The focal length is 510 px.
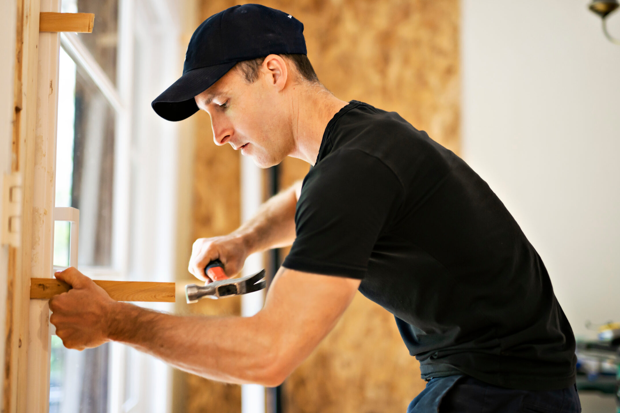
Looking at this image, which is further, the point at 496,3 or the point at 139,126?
the point at 496,3

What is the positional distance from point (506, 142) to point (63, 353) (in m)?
3.08

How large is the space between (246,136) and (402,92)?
2.50 meters

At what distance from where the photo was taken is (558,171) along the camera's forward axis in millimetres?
3576

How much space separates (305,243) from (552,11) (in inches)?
142

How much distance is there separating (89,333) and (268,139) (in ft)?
1.84

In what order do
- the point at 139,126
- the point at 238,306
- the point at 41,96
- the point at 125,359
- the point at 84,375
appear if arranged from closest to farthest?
1. the point at 41,96
2. the point at 84,375
3. the point at 125,359
4. the point at 139,126
5. the point at 238,306

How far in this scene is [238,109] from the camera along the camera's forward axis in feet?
3.73

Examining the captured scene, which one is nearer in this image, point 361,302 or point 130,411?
point 130,411

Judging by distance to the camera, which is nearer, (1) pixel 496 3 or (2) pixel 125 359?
(2) pixel 125 359

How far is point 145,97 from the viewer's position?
8.58 feet

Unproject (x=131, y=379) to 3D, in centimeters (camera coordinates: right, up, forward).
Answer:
(-83, -80, 237)

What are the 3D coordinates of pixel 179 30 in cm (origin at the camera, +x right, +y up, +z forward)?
(-77, 104, 297)

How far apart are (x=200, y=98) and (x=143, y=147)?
148cm

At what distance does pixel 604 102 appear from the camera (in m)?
3.63

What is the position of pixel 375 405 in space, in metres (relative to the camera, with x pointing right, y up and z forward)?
(0.41, -1.24, 3.26)

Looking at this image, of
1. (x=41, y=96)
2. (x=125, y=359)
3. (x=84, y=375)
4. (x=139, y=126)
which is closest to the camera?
(x=41, y=96)

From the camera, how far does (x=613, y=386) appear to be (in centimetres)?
294

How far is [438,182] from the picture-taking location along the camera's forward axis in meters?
0.93

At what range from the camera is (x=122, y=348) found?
1935 millimetres

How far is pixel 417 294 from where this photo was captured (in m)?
0.97

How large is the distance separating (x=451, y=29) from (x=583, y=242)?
1.69 m

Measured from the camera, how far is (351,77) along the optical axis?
11.3 feet
